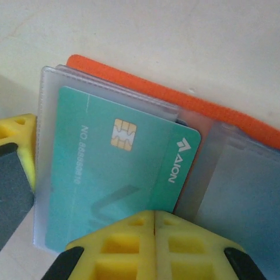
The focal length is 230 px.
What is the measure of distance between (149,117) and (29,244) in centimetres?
14.7

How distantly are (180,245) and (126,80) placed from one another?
0.062 metres

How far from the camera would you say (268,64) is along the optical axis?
0.064 meters

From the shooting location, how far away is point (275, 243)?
0.072 meters

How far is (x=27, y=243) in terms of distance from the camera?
168mm

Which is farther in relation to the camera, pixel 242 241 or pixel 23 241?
pixel 23 241

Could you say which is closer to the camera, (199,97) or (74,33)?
(199,97)

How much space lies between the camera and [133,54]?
0.281ft

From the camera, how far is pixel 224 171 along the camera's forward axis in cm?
7.3

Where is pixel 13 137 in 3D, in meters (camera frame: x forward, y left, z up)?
(0.097, 0.052, 0.001)

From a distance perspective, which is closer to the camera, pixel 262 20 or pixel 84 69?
pixel 262 20

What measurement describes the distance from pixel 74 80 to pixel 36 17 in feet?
0.156

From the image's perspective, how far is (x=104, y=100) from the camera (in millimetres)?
81

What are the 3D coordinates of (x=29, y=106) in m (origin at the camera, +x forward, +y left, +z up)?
(0.125, 0.059, 0.018)

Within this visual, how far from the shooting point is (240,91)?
0.070 m

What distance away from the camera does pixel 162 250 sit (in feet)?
0.205

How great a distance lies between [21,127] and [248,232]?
0.103m

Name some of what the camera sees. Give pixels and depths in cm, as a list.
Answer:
- teal credit card (111, 162): 8.7 cm
